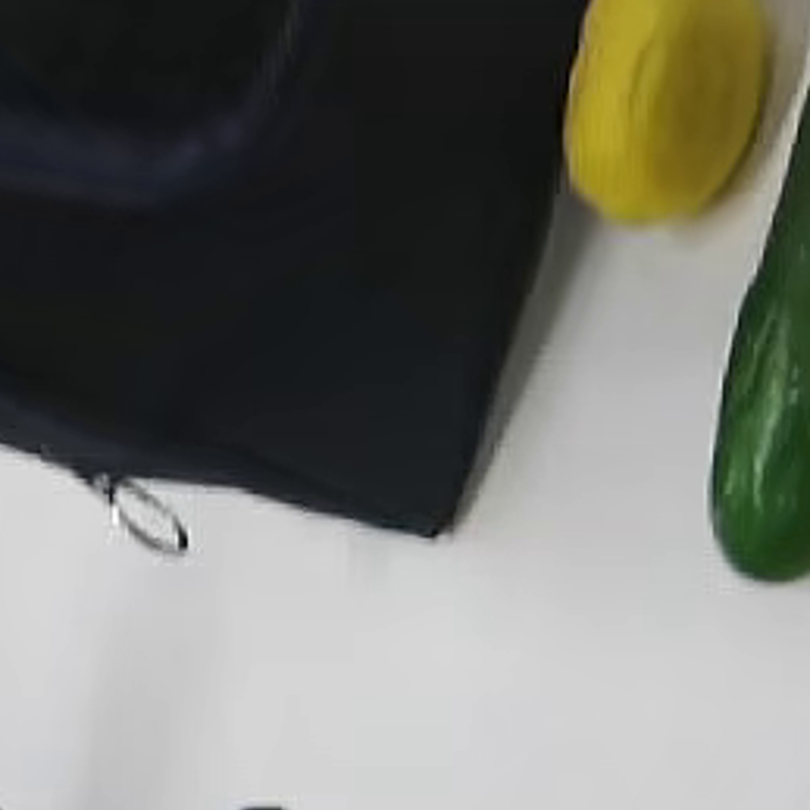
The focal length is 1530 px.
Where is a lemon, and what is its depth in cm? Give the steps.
Location: (667, 89)
Endpoints: (576, 63), (762, 104)
Span in the image = √((762 - 576)² + (104 - 63)²) = 190 px
Real span ≈ 4.7 cm
Distance from the camera = focal length · real span / span in the image = 1530 · 4.7 / 190 = 37.8 cm
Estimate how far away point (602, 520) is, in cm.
40.9
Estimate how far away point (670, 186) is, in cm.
37.9
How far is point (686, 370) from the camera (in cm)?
39.4
